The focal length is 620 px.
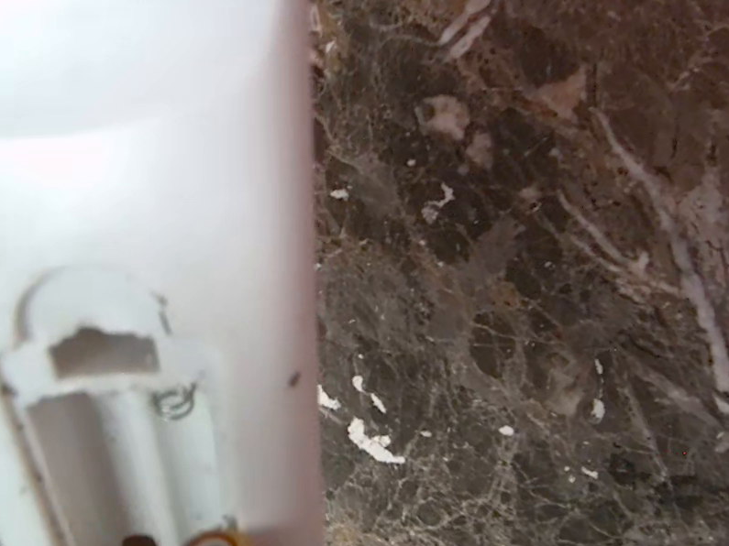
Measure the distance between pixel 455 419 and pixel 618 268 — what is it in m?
0.068

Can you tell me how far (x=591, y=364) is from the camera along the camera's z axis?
217 millimetres

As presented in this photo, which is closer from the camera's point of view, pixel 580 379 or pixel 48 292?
pixel 48 292

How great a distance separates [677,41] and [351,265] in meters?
0.117

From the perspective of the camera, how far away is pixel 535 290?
0.700 feet

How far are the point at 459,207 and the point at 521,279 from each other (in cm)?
2.9

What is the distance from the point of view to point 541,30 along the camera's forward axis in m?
0.208

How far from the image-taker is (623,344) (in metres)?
0.217

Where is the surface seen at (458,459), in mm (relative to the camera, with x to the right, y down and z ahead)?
(29, 58, 215)

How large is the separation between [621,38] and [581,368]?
97mm

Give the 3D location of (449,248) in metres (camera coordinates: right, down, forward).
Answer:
(0.025, -0.007, 0.210)

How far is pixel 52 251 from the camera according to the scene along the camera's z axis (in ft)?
0.184

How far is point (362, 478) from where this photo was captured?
212 millimetres

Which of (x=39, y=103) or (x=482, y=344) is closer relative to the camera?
(x=39, y=103)

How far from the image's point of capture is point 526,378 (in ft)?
0.705

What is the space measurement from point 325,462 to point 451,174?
0.322ft

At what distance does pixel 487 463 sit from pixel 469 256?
0.211 ft

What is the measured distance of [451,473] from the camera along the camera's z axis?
0.215 m

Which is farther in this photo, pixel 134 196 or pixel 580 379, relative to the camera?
pixel 580 379

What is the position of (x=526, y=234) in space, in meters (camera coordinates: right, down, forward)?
(0.049, -0.011, 0.212)

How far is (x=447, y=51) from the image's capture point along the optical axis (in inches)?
8.11
